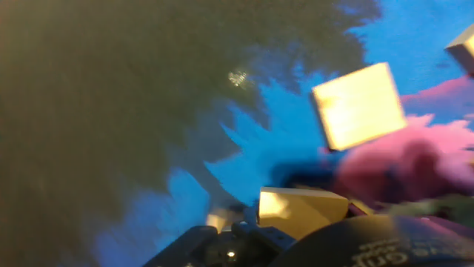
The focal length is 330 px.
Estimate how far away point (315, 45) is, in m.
0.285
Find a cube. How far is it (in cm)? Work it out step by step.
Location: (359, 110)
Edge pixels: (320, 120), (398, 94)
Size in the image = √((398 − 320)² + (120 − 94)²) = 82 px
Real size ≈ 5.6 cm
Distance from the camera = focal length × real size ÷ size in the image = 330 × 5.6 ÷ 82 = 22.5 cm
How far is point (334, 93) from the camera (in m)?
0.240
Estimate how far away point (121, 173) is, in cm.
30.1
